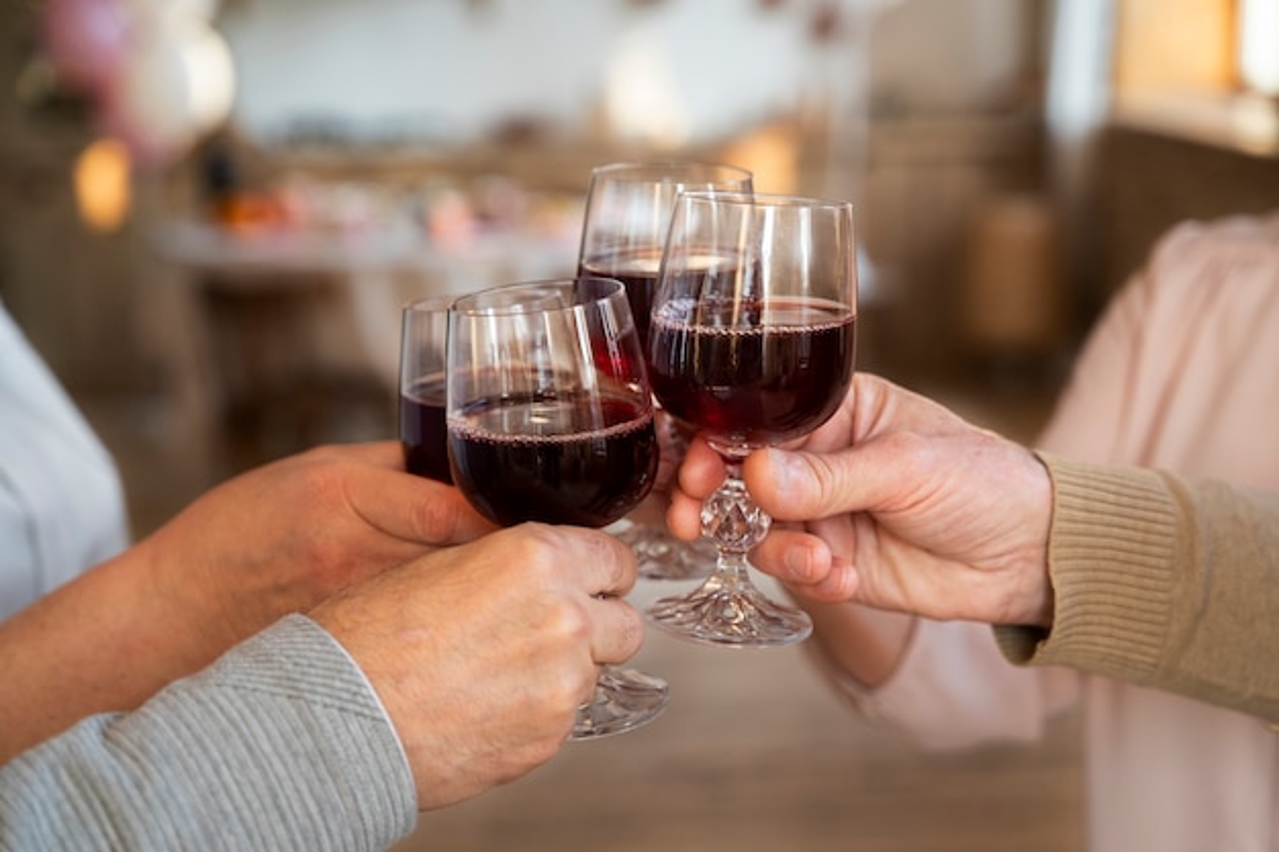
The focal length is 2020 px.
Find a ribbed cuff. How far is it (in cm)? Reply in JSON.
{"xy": [1104, 573], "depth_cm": 70.8}
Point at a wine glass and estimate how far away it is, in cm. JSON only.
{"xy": [554, 430], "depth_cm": 68.5}
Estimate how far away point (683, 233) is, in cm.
69.5
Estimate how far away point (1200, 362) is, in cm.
78.0
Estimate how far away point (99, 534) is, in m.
0.82
